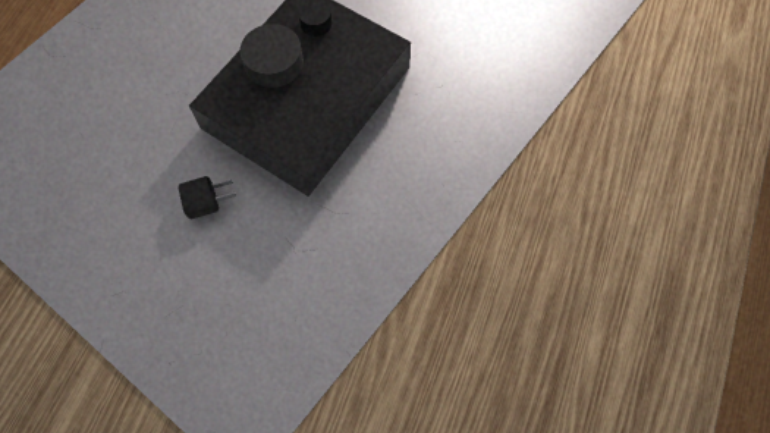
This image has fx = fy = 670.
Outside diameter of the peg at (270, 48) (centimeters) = 5.0
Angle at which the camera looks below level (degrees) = 67
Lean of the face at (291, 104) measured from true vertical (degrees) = 90
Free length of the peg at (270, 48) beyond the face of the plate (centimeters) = 2.0
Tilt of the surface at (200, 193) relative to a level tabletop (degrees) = 0
